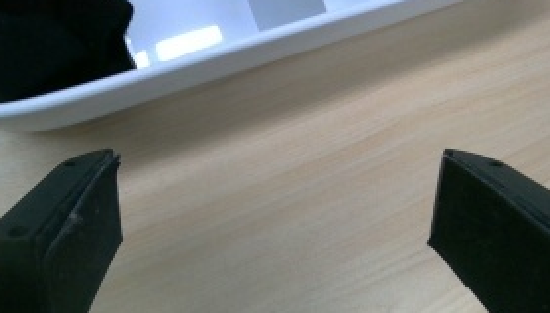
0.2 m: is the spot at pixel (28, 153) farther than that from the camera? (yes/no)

No.

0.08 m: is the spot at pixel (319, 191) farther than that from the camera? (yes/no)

Yes.

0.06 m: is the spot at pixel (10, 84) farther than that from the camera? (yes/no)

Yes.

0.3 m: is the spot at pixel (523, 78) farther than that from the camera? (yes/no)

No.

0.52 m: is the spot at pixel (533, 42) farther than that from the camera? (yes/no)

No.

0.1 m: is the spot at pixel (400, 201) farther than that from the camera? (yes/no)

Yes.

